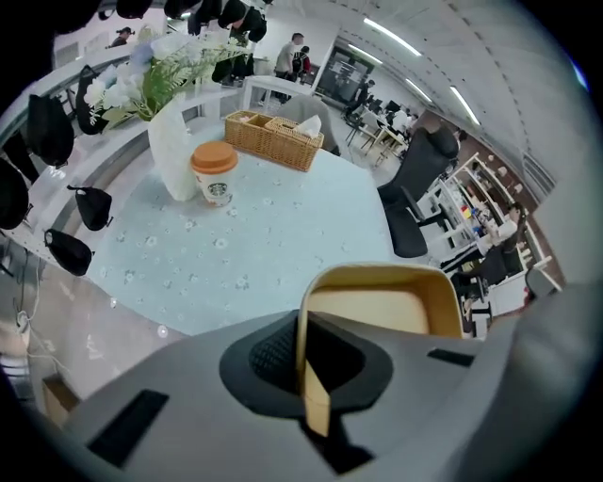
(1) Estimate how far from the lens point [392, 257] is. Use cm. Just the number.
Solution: 38.9
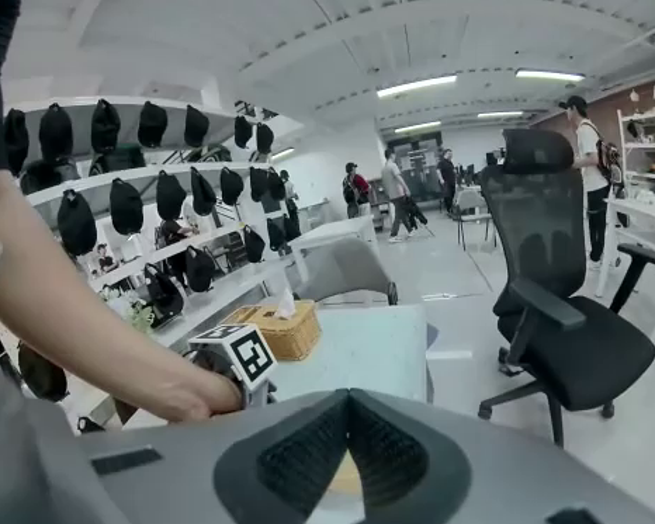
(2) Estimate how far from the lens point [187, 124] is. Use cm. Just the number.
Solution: 109.7
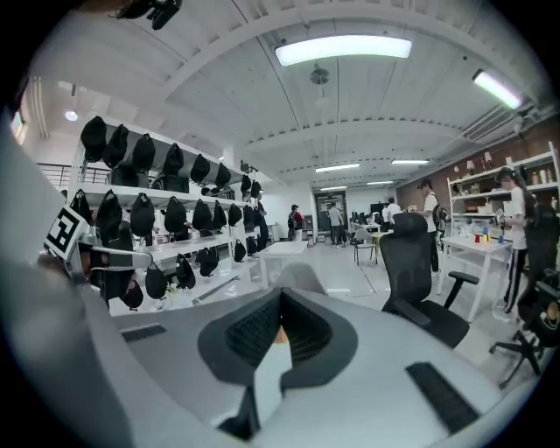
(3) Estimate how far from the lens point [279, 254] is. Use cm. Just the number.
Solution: 173.2
